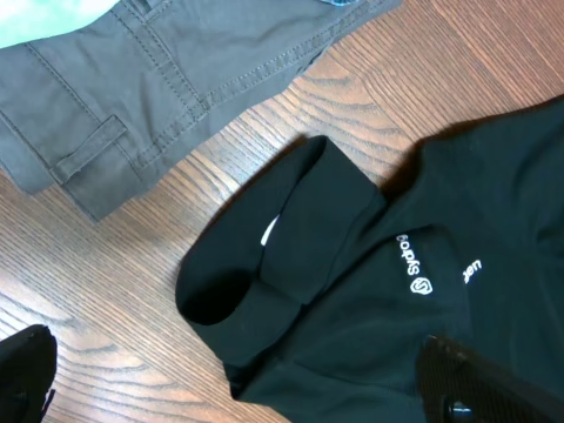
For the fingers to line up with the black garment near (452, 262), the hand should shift 7.2 inches right.
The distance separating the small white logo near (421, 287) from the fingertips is 10.4 inches.
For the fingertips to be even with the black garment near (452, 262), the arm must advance 7.9 inches.
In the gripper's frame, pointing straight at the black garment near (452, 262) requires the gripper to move down.
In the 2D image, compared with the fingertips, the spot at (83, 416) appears lower.
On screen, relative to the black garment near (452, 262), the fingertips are lower.
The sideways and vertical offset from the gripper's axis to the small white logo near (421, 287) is 5.9 inches right and 4.7 inches down.
